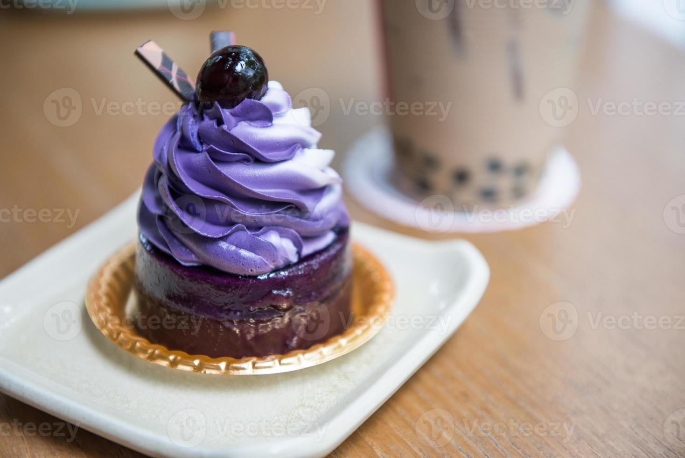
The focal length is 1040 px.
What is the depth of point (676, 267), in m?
0.38
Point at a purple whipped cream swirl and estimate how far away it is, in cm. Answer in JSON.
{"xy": [241, 186], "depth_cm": 29.8}
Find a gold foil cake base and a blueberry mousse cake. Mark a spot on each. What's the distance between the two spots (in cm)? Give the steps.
Gold foil cake base: at (129, 339), depth ≈ 30.4 cm
Blueberry mousse cake: at (241, 221), depth ≈ 30.3 cm
Gap across the image ≈ 4.8 cm
Depth gap = 30.4 - 30.3 = 0.1 cm
Distance = √(gap across the image² + depth gap²) = √(4.8² + 0.1²) = 4.8 cm
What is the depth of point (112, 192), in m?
0.42
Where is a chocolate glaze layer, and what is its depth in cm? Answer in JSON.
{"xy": [243, 304], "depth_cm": 30.6}
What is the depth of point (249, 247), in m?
0.30
